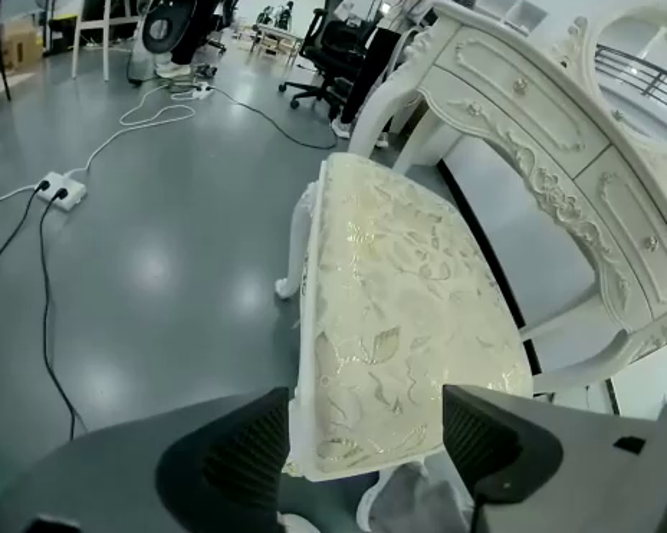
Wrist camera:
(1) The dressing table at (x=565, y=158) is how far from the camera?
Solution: 9.3 inches
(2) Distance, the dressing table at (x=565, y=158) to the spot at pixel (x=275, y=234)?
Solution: 29.5 inches
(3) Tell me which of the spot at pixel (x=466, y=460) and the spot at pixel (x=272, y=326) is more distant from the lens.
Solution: the spot at pixel (x=272, y=326)
